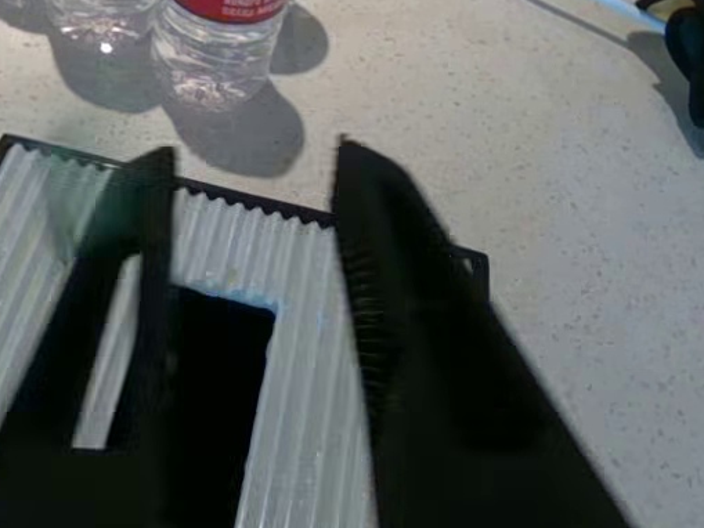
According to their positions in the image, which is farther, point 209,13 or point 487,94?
point 487,94

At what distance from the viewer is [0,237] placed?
0.20 meters

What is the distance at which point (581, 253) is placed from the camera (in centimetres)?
46.2

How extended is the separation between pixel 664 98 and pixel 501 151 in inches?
4.80

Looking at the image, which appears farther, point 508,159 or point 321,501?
point 508,159

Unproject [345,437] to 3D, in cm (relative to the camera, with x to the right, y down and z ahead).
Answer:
(-0.3, 3.6, 19.4)

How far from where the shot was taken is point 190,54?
0.42 m

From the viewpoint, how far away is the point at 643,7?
1.831 ft

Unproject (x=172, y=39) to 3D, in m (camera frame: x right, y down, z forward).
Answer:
(-0.088, -0.109, 0.421)

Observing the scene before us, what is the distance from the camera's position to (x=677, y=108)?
1.795ft

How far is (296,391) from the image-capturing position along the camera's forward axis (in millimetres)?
197

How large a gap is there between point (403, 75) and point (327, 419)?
345 millimetres

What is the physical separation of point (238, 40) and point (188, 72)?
0.107 ft

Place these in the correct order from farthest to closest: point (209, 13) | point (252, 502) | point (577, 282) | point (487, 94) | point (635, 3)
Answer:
1. point (635, 3)
2. point (487, 94)
3. point (577, 282)
4. point (209, 13)
5. point (252, 502)

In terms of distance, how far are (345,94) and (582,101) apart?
14.0 centimetres

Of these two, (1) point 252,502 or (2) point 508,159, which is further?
(2) point 508,159

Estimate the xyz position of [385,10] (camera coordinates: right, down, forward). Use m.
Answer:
(0.018, -0.153, 0.539)

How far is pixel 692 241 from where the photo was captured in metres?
0.48

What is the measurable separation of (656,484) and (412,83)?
236mm

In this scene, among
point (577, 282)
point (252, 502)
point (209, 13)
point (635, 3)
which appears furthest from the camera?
point (635, 3)

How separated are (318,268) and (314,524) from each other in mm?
64

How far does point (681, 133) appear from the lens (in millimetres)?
535

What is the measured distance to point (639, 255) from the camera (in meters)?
0.47
